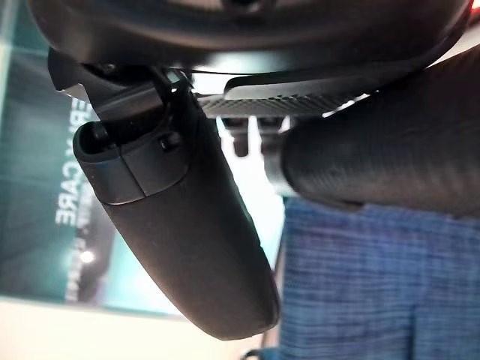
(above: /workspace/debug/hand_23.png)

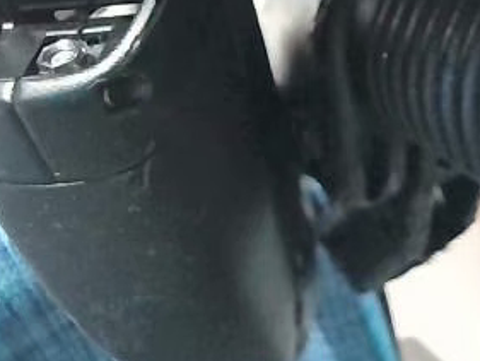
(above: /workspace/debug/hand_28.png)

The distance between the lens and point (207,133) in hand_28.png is 7 cm.
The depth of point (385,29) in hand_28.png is 6 cm.
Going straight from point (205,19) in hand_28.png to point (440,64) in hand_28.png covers 3 cm.
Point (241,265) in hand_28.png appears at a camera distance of 8 cm.
